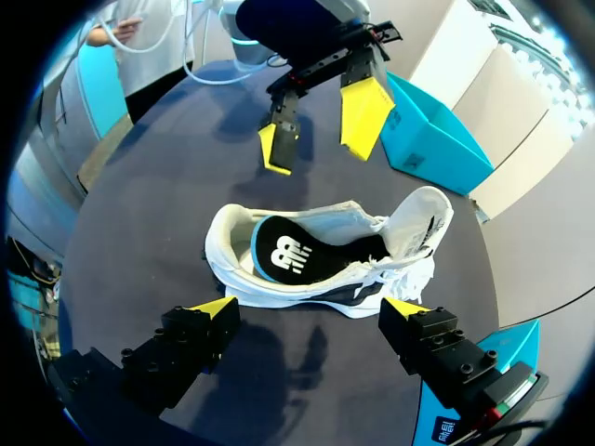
1. Point column 431, row 337 closer than 34 mm to the lens?
nope
2. Check which of point column 205, row 86 and the dark insole at pixel column 289, row 252 is farther from the camera.
point column 205, row 86
3. What's the range from the camera to point column 387, row 165? A rough figure will do.
~397 mm
4. Estimate the real-world distance between point column 467, row 211 and the dark insole at pixel column 289, row 252. A rough figure will do.
~540 mm
5. Which of the two, point column 467, row 211 or point column 186, row 209, is further from the camera?
point column 467, row 211
6. Depth estimate for point column 304, row 82, please. A rough figure will do.
~135 mm
7. Does the gap between the lens and point column 298, row 225 exceed 99 mm?
yep
